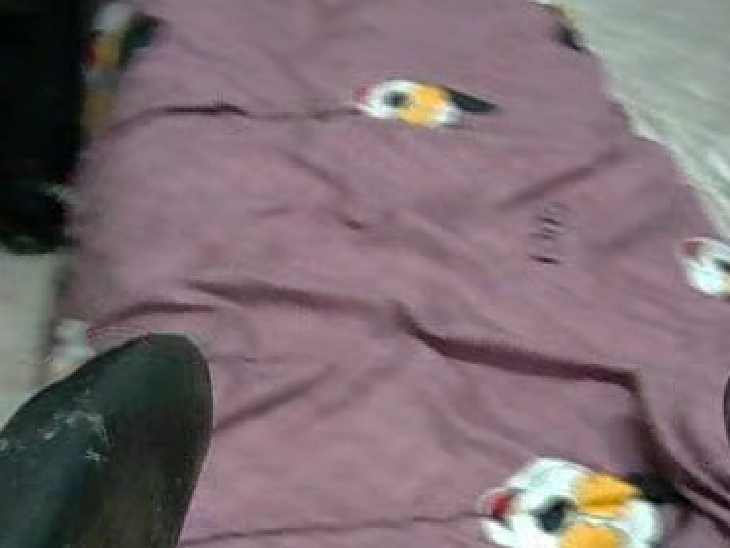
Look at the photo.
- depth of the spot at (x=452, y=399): 0.509 m
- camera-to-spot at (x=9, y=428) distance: 0.073 m
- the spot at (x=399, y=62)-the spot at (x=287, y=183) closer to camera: the spot at (x=287, y=183)
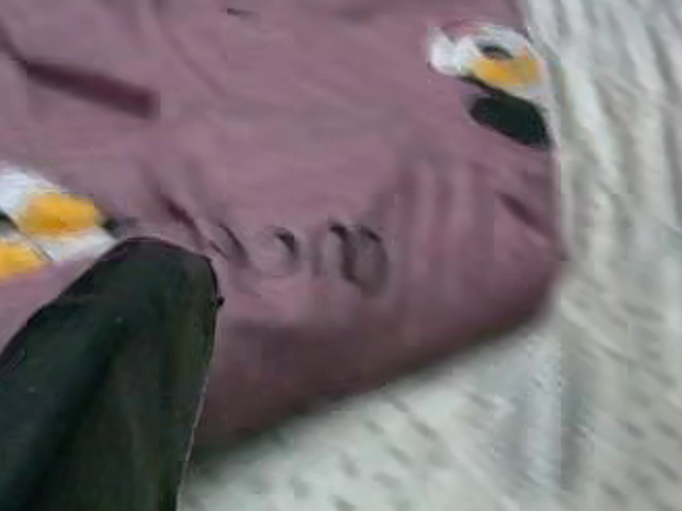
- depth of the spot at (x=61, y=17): 0.538 m
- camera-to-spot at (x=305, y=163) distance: 0.375 m
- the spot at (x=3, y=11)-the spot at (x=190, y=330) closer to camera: the spot at (x=190, y=330)
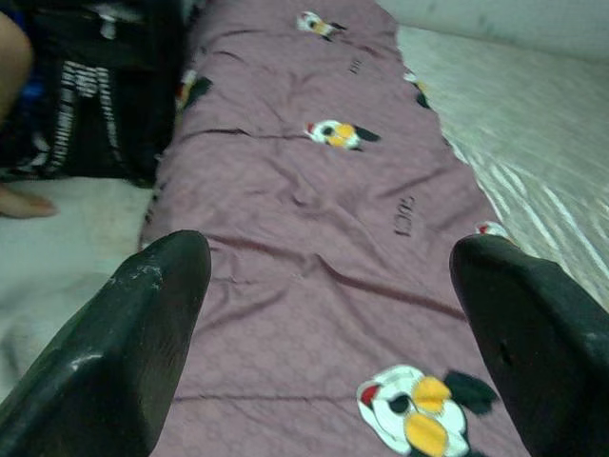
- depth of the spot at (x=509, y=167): 0.780 m
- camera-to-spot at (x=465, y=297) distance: 0.095 m
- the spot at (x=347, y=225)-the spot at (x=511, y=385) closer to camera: the spot at (x=511, y=385)
